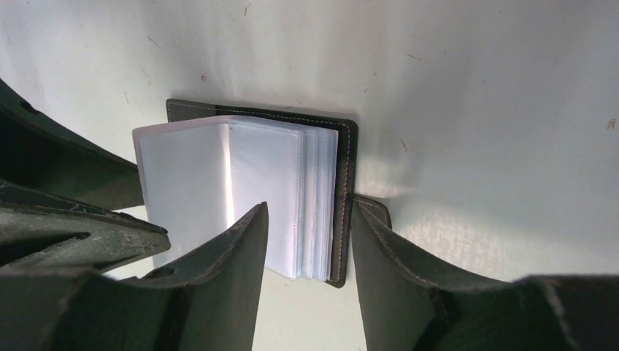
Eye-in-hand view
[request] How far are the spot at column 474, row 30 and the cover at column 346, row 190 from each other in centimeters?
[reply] approximately 9.6 cm
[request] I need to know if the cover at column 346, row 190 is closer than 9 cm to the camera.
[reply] no
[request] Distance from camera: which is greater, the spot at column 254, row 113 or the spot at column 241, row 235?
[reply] the spot at column 254, row 113
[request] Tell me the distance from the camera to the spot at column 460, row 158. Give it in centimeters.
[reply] approximately 14.3 cm
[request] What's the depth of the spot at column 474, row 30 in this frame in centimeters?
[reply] approximately 12.7 cm
